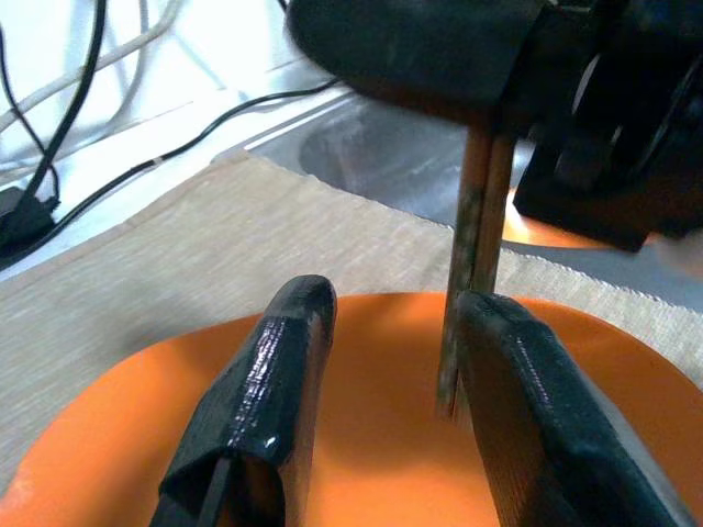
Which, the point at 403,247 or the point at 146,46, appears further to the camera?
the point at 146,46

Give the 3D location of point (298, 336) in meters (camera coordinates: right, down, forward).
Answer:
(-0.009, 0.012, 0.073)

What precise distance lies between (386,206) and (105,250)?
21.0 cm

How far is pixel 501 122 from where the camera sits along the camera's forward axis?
0.303 feet

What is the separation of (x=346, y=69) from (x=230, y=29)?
46.1 cm

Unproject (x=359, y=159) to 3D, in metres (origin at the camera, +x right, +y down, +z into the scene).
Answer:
(0.007, -0.126, 0.526)

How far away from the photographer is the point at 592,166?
0.090 m

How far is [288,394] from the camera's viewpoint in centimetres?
6.3

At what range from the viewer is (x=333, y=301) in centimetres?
10.4

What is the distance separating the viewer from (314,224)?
0.306 metres

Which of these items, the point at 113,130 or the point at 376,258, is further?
the point at 113,130

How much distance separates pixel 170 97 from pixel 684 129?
486 mm

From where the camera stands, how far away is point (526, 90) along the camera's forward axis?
8.7 centimetres

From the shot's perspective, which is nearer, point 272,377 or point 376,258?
point 272,377

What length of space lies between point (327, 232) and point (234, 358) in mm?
229

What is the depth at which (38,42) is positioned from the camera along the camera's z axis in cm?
36.8

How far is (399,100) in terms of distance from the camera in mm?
99
